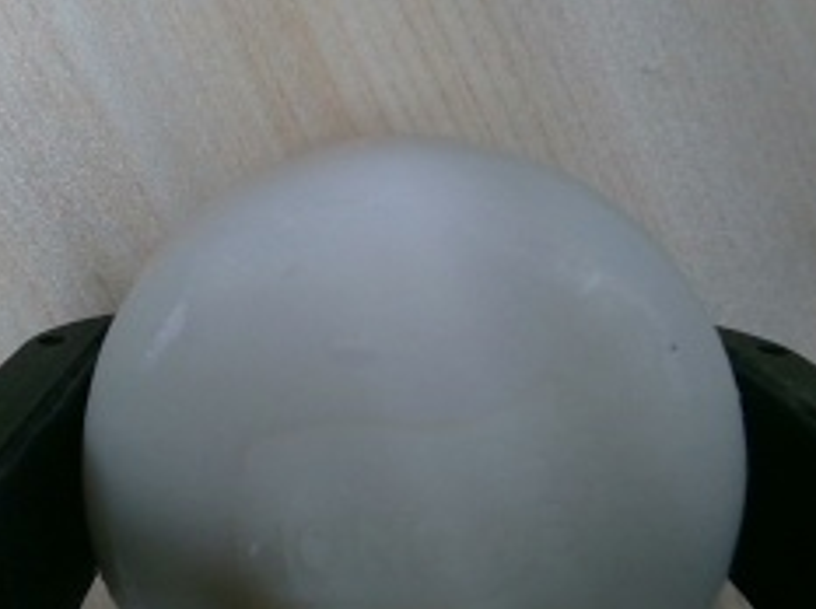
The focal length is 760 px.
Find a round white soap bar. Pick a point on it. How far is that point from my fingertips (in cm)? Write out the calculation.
Where the fingertips would meet: at (381, 348), depth ≈ 11.2 cm
Round white soap bar: at (418, 442), depth ≈ 6.5 cm
Forward = object depth − fingertip depth = 6.5 − 11.2 = -4.7 cm
Right of the fingertips ≈ -0.1 cm
Down from the fingertips ≈ 0.5 cm
Total distance = √(forward² + right² + down²) = √((-4.7)² + (-0.1)² + 0.5²) = 4.7 cm
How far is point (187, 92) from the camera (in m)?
0.098
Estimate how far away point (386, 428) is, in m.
0.065
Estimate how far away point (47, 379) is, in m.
0.077
